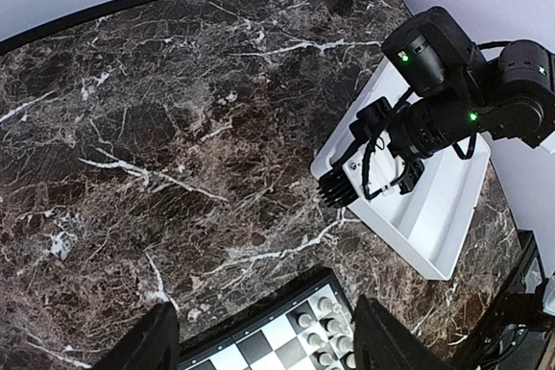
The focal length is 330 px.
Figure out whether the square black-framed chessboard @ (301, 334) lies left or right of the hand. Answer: Right, no doubt.
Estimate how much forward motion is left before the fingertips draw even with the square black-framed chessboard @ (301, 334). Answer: I'd say 15.1 cm.
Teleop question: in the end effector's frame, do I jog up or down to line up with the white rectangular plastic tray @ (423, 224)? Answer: Shift down.
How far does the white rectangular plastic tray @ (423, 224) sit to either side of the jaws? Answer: My estimate is 24.4 cm right.
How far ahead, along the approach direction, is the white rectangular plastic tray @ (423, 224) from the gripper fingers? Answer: Looks like 29.6 cm.
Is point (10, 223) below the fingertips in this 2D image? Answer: No.
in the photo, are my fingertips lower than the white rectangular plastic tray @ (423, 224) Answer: Yes.
